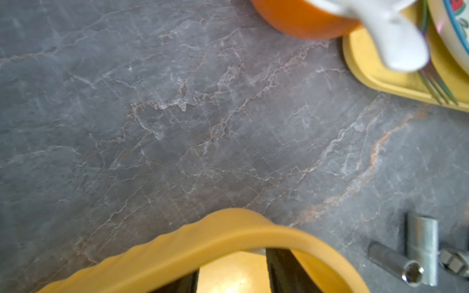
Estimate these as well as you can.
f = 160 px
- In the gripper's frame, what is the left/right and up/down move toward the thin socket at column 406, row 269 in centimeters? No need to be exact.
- Roughly 12 centimetres right and 3 centimetres down.
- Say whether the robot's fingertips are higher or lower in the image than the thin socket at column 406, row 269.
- In the image, the robot's fingertips appear higher than the thin socket at column 406, row 269.
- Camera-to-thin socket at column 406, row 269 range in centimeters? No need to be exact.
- Estimated at 11 centimetres.
